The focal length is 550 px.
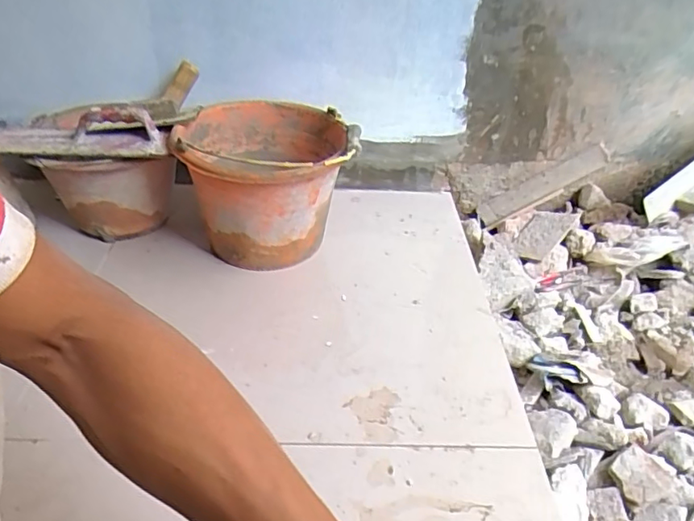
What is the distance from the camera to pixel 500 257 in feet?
3.228

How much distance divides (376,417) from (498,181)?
648 millimetres

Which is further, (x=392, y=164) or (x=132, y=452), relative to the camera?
(x=392, y=164)

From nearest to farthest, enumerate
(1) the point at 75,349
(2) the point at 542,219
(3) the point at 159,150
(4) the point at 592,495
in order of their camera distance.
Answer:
1. (1) the point at 75,349
2. (4) the point at 592,495
3. (3) the point at 159,150
4. (2) the point at 542,219

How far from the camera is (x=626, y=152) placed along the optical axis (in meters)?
1.091

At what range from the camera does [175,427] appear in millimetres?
305

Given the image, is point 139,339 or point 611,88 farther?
point 611,88

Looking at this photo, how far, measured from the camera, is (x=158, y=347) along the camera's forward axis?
313 millimetres

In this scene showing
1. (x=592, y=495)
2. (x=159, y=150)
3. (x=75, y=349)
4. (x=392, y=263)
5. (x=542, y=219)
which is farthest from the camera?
(x=542, y=219)

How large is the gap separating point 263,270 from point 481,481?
0.464 m

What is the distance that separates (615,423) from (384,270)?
40.2cm

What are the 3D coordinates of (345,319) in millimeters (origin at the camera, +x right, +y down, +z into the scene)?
(-2, 87, 806)

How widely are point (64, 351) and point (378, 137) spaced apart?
867 mm

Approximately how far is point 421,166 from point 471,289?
318mm

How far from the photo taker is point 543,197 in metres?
1.146

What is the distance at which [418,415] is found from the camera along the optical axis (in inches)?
26.18

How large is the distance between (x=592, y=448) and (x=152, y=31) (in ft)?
3.072

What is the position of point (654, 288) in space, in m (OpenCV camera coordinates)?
(0.540, 0.049, 0.959)

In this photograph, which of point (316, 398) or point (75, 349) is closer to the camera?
point (75, 349)

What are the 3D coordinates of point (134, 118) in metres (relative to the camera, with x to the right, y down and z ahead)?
(-0.318, -0.213, 0.817)

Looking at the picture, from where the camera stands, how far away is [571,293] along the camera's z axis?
0.962 m

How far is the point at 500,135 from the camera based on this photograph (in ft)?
3.506

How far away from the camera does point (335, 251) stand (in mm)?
989
